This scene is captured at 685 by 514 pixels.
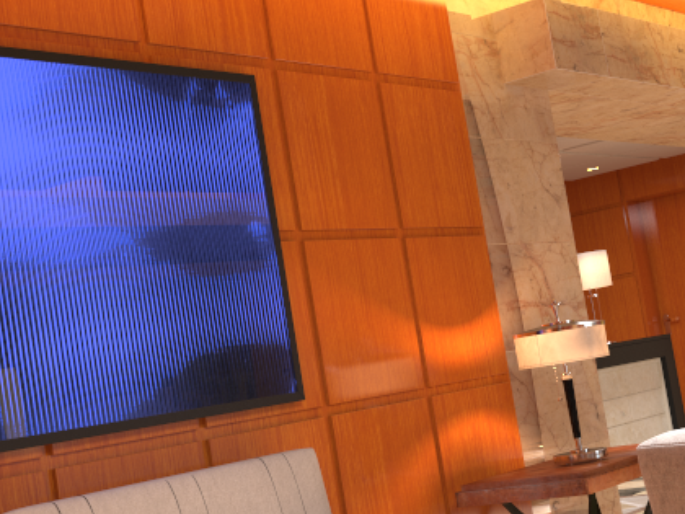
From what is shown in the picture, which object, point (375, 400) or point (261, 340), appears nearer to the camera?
point (261, 340)

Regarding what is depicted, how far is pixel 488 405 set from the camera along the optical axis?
7535 millimetres

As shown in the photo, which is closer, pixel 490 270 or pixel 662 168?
pixel 490 270

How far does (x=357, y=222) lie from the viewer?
6.93 m

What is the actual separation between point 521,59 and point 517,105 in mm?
293

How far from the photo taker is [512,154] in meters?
8.30

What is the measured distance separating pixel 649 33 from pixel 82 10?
463 cm

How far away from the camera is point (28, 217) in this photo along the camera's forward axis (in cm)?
530

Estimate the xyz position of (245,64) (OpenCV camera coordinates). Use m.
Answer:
(-0.43, -0.87, 6.52)

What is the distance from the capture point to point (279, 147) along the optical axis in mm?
6569

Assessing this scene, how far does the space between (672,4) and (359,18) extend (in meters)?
4.04

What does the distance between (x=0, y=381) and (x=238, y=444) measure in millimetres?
1255

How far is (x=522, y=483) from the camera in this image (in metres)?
6.69

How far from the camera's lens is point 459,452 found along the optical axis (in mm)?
7246

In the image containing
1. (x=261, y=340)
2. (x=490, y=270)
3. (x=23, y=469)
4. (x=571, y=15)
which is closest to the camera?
(x=23, y=469)

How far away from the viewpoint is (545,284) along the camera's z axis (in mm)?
8314

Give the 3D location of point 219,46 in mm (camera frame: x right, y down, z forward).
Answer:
(-539, -924, 6368)

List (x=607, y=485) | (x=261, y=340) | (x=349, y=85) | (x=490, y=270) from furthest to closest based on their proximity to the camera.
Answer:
(x=490, y=270), (x=349, y=85), (x=607, y=485), (x=261, y=340)

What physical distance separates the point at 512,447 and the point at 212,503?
261cm

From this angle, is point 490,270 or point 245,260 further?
point 490,270

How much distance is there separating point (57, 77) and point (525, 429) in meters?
3.52

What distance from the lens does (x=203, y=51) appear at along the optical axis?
20.7ft

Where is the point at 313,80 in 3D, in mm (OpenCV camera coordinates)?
(-134, -836, 6862)
